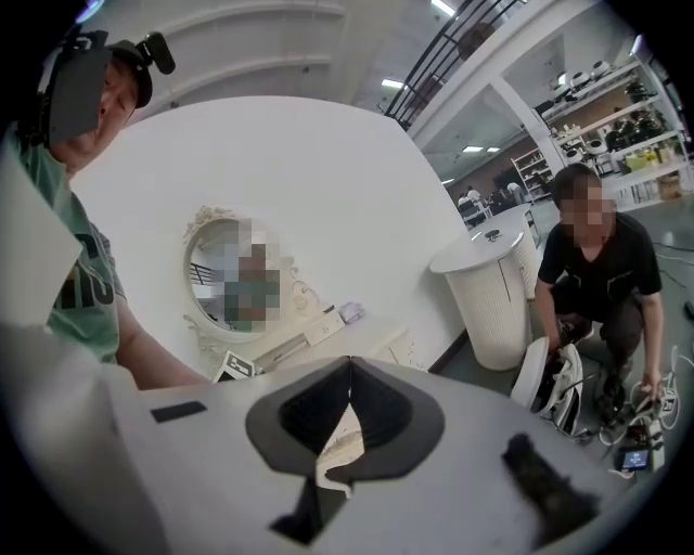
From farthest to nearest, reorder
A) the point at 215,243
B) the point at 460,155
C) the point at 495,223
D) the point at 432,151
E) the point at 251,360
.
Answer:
the point at 460,155 > the point at 432,151 > the point at 495,223 > the point at 215,243 > the point at 251,360

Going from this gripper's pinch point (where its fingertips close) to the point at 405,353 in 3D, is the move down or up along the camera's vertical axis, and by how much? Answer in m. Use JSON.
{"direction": "down", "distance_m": 0.183}

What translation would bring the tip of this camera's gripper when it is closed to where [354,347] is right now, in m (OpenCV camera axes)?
(0.017, 0.167, 0.386)

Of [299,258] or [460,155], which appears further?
[460,155]

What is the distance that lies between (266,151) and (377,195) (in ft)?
2.499

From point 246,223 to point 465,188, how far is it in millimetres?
7851

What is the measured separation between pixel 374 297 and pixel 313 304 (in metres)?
0.338

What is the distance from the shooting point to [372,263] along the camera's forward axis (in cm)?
92.5

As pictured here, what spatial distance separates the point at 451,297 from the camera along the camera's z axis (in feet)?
3.685

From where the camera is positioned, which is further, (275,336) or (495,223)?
(495,223)

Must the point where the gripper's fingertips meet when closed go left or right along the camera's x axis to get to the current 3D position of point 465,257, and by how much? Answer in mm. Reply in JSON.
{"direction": "right", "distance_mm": 581}

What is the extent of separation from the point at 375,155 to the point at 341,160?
30.6cm

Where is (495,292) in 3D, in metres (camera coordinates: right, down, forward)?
(0.678, 0.067, 0.622)

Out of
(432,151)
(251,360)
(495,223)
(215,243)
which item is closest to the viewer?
(251,360)

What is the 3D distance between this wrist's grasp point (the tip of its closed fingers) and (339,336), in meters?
0.569

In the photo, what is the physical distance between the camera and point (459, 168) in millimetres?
4812

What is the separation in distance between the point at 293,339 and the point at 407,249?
84.4cm

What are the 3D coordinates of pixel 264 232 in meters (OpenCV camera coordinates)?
(-0.431, -0.226, 0.743)

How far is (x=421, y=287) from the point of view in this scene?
3.377 ft

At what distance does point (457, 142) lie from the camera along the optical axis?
3.177 metres

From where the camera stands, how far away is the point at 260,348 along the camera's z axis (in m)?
0.639

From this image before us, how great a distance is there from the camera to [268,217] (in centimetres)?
76.0

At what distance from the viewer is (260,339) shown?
690 mm

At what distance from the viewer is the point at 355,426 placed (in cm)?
38.7

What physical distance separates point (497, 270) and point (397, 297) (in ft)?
1.796

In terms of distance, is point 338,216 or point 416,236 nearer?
point 338,216

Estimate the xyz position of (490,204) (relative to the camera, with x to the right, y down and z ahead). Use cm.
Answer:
(529.5, -278.9, 476.4)
